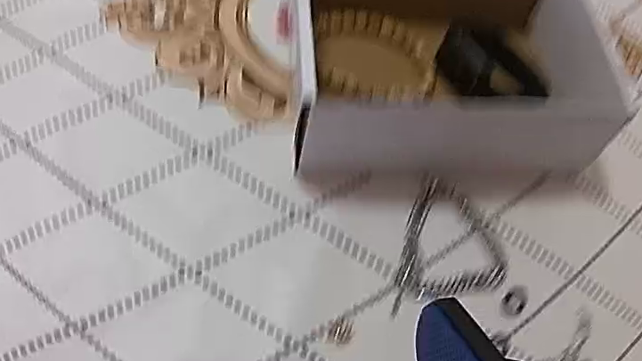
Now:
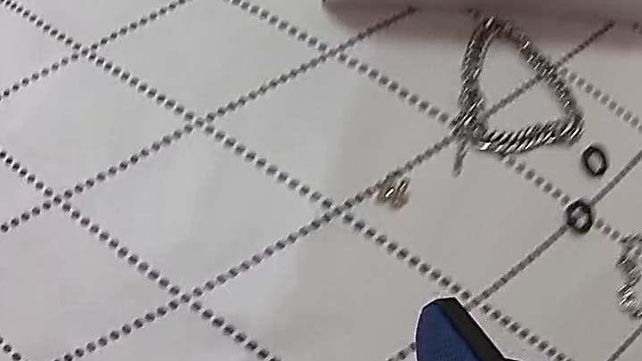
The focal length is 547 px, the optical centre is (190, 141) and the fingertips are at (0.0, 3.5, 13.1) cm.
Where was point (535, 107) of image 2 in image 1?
[465, 259]
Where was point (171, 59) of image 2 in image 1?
[167, 213]
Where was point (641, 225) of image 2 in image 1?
[552, 351]
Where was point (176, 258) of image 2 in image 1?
out of view
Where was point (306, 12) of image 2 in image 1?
[280, 178]
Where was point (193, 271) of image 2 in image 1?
out of view
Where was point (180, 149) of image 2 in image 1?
[174, 291]
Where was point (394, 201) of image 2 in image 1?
[342, 338]
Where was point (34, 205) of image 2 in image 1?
[54, 328]
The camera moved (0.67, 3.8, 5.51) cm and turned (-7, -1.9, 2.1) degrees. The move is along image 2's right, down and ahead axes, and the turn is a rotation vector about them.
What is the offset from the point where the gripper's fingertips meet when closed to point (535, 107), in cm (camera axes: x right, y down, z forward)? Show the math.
Same point in image 1: (465, 259)
Lens distortion: too large to triangulate
Estimated depth: about 19.9 cm
Right of the camera: about 14.7 cm
Down from the camera: about -1.5 cm
From the fingertips = (right, down, depth) - fingertips = (14.7, -1.5, 19.9) - (0.0, 3.5, 13.1) = (14.7, -5.0, 6.8) cm
Would closing now pinch that exact spot? no
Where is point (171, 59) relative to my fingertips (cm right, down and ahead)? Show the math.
Same point in image 1: (167, 213)
Lens distortion: small
With the camera's turn undone = (167, 213) rotated by (7, 1.9, -2.1) degrees = (187, 146)
Parallax in y = 146 - 59 = 87 px
Pixels from centre = 146 - 141 = 5 px
Depth = (focal length * move down - pixels from centre * move ahead) / parallax = (547 * 3.8 - 5 * 5.51) / 87 = (2078.6 - 27.55) / 87 = 2051.05 / 87 = 23.6 cm
Right of the camera = (x - centre x) * depth / focal length = (171 - 190) * 23.6 / 547 = -0.8 cm
Down from the camera = (y - centre y) * depth / focal length = (59 - 141) * 23.6 / 547 = -3.5 cm
From the fingertips = (right, down, depth) - fingertips = (-0.8, -3.5, 23.6) - (0.0, 3.5, 13.1) = (-0.8, -7.0, 10.5) cm
Would closing now pinch that exact spot? no
